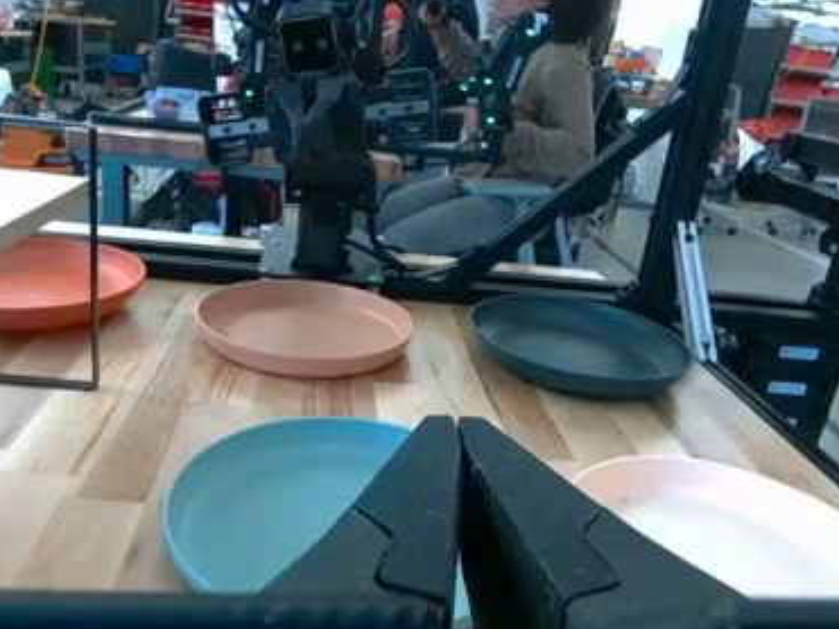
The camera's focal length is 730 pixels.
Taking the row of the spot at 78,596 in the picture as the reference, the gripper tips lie above it.
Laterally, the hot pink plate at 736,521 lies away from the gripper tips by 19.5 cm right.
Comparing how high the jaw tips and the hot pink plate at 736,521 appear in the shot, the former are higher.
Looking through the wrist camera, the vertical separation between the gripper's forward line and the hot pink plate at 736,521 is 20.8 cm down.
